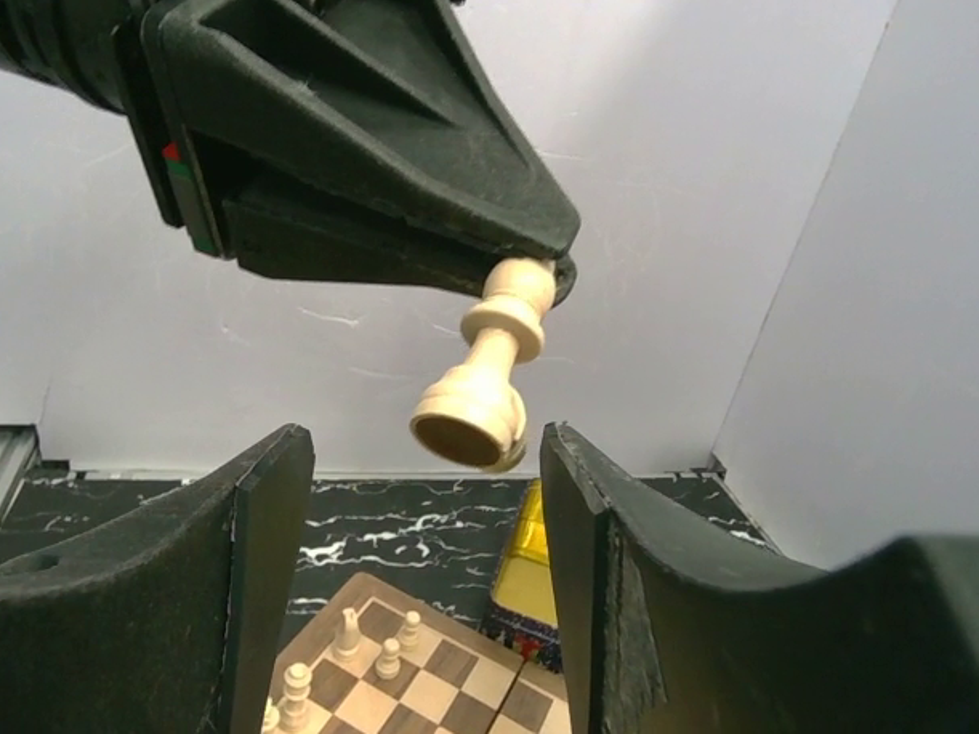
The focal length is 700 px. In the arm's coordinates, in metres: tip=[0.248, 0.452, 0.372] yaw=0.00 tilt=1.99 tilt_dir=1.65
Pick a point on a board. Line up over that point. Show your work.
Board: at (444, 697)
Where the gripper would land: (421, 438)
Gap right in the image ≈ 0.060 m
Gap up in the image ≈ 0.190 m (measured in the arm's xy plane; from this camera angle, the point appears below the landing spot)
Image right, in the arm's axes = (cos(yaw), sin(yaw)) = (cos(0.00), sin(0.00)) = (1.000, 0.000)
Image up, in the arm's axes = (-sin(yaw), cos(yaw)) = (0.000, 1.000)
Move = gap right × image right + gap up × image up = 0.060 × (1.000, 0.000) + 0.190 × (0.000, 1.000) = (0.060, 0.190) m
Target = tip + move = (0.248, 0.452) + (0.060, 0.190) = (0.308, 0.642) m
Length of the move = √(0.060² + 0.190²) = 0.199 m
Lined up already (within 0.02 m)? 0.199 ≥ 0.02, so no
